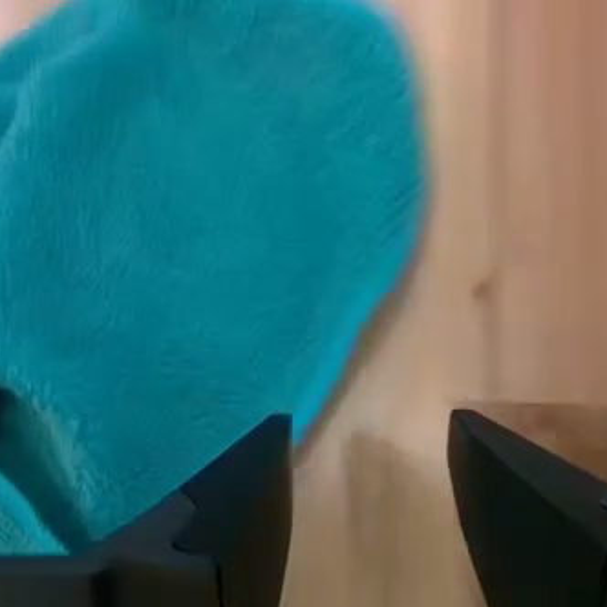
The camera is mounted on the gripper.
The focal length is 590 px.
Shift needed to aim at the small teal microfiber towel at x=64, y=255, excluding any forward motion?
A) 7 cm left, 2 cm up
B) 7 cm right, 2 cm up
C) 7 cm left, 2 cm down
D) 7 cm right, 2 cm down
A
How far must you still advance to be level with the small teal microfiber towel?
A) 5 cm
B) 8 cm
A
